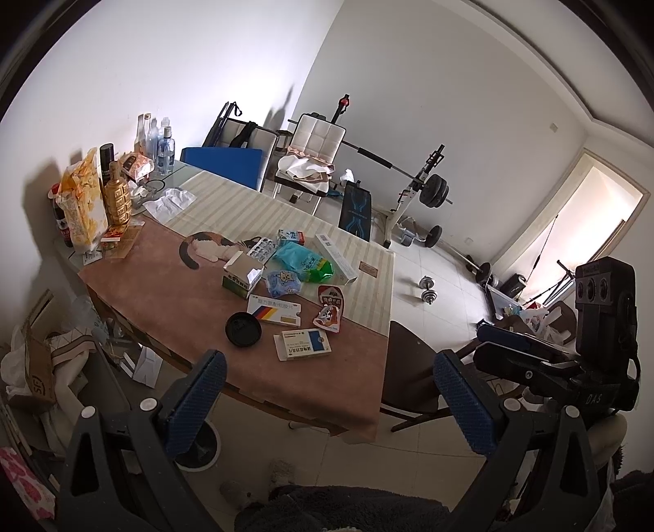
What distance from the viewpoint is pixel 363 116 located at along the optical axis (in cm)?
204.6

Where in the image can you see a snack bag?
(83, 205)

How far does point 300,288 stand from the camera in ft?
2.363

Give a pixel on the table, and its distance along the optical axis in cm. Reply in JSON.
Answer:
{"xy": [135, 282], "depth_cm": 52.5}

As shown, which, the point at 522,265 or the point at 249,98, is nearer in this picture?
the point at 249,98

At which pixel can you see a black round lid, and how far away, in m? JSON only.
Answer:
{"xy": [243, 328], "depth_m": 0.585}

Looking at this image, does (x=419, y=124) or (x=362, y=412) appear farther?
(x=419, y=124)

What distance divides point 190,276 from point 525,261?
3544mm

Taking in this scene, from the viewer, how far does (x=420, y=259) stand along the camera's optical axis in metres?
2.423

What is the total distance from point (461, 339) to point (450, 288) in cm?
58.9

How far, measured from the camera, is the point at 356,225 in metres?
2.065

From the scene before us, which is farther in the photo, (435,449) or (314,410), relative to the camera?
(435,449)

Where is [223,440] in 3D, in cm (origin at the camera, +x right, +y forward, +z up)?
(-47.6, 90.2, -75.7)

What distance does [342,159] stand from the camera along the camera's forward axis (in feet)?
7.691

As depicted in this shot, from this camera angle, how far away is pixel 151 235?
0.631m

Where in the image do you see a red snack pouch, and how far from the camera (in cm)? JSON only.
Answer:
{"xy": [330, 313], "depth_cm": 71.7}

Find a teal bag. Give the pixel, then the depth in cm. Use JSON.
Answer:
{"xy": [303, 264], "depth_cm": 76.5}

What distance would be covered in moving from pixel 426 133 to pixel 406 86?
0.505m

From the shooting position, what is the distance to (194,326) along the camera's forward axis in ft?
1.756

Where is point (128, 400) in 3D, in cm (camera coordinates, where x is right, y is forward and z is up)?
(-95.3, 81.1, -59.7)

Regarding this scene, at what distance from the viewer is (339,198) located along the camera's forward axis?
8.101 ft

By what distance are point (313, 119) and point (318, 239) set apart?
4.521 ft

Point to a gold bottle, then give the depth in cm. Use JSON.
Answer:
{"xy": [117, 199], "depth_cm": 52.7}
